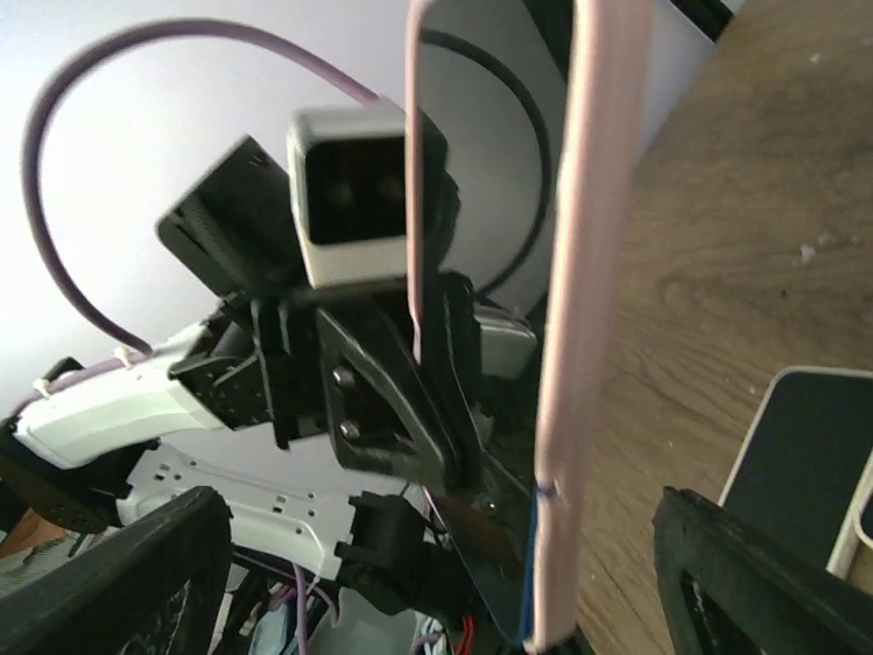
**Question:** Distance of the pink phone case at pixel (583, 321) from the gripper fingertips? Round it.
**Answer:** 4 cm

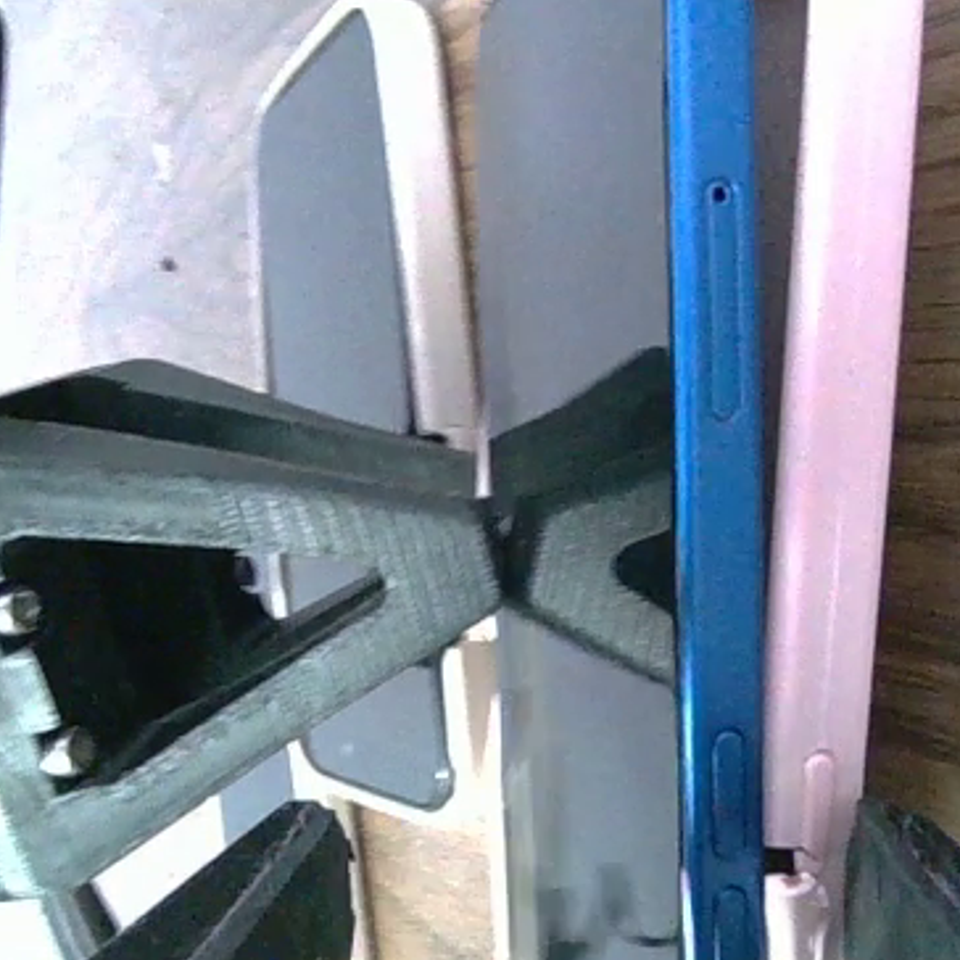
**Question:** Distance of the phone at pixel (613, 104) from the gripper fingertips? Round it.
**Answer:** 8 cm

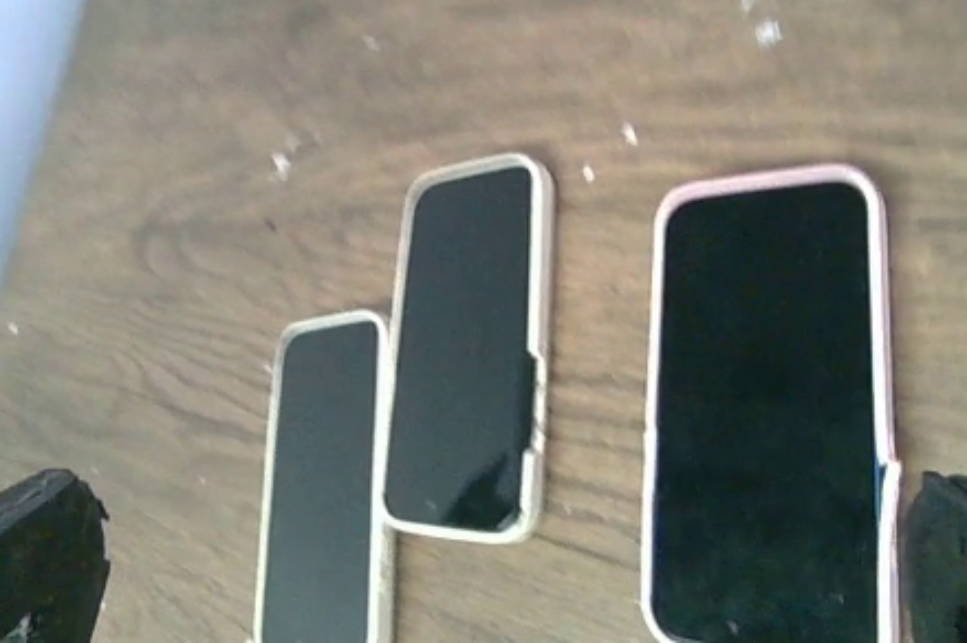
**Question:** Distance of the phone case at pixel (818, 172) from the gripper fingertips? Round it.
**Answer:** 22 cm

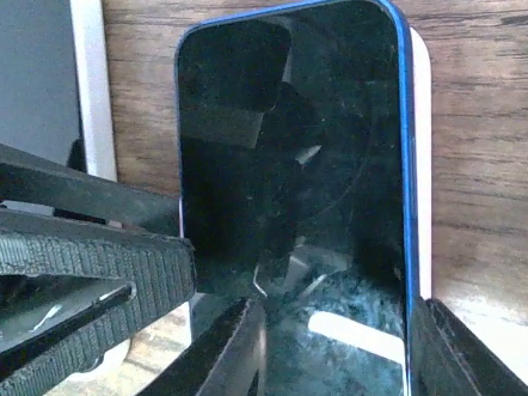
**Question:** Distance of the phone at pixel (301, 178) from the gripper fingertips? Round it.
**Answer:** 4 cm

